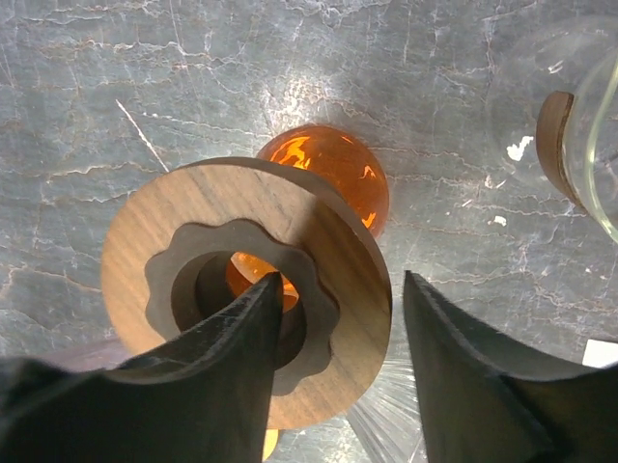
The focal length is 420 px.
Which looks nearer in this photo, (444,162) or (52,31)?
(444,162)

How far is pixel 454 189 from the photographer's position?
0.247m

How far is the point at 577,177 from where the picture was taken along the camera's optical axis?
119 millimetres

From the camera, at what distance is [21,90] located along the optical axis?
29.5cm

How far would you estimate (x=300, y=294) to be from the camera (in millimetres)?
129

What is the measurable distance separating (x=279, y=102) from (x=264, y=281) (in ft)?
0.509

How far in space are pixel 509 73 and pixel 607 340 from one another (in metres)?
0.185

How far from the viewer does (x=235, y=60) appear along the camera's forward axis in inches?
9.95

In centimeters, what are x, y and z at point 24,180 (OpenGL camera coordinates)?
(-20.5, 3.7, -32.1)

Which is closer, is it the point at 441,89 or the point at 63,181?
the point at 441,89

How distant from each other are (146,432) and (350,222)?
0.080 meters

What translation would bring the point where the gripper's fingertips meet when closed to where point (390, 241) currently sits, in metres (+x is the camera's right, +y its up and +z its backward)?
(0.041, 0.011, -0.119)

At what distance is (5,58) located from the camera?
29.0cm

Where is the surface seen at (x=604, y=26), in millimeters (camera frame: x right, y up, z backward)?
(152, 106, -199)

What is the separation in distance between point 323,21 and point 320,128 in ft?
0.193

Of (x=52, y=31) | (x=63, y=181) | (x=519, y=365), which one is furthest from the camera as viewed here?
(x=63, y=181)

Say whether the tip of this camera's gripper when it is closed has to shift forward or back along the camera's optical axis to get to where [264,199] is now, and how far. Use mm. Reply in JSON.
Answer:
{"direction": "back", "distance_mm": 26}

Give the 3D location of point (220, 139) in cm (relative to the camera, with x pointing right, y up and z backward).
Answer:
(-5.6, 5.9, -27.3)

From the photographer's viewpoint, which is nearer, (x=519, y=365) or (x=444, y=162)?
(x=519, y=365)

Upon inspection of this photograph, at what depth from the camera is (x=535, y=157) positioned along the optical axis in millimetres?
229

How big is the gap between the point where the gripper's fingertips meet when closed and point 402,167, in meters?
0.124

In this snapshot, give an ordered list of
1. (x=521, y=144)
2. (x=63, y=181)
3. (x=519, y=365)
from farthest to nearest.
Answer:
(x=63, y=181) → (x=521, y=144) → (x=519, y=365)

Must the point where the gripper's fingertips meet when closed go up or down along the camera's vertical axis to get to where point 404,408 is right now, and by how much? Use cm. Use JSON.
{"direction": "down", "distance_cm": 11.7}

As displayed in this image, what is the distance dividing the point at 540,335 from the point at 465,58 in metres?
0.185

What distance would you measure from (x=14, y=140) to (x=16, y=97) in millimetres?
30

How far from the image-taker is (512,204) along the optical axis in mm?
241

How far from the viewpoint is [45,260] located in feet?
1.128
